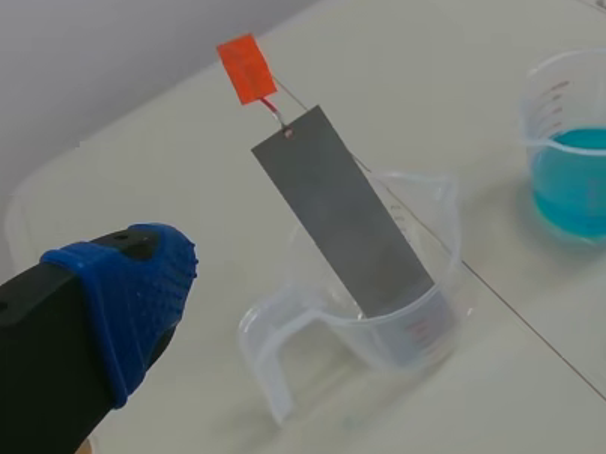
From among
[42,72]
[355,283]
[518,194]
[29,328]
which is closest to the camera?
[29,328]

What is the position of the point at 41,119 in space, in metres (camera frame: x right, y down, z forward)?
(-0.307, -0.127, 0.737)

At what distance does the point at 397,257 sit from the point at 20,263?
32.3cm

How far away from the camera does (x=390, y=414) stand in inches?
12.90

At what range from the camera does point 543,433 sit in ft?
0.963

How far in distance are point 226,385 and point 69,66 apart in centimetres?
49.8

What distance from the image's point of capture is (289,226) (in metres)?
0.443

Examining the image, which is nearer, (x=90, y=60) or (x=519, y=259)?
(x=519, y=259)

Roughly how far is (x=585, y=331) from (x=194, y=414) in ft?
0.777

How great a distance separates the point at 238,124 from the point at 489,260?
270 mm

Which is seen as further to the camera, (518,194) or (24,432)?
(518,194)

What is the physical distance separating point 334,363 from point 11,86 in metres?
0.541

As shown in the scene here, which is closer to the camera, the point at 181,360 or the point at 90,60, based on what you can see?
the point at 181,360

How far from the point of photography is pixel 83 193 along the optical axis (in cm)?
54.0

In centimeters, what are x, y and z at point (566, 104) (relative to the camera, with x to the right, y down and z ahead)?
(17.4, -8.1, 37.4)

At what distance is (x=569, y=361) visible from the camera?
1.025 ft

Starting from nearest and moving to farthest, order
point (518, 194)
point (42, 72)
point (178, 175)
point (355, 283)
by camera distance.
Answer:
point (355, 283) → point (518, 194) → point (178, 175) → point (42, 72)

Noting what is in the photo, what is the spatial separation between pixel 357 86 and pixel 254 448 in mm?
319

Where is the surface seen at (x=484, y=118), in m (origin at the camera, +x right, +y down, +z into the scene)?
(0.142, -0.086, 0.451)

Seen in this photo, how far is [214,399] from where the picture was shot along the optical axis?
1.213ft

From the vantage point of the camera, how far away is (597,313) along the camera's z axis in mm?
324

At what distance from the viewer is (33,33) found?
0.681 m

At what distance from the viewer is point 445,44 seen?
52.2 centimetres
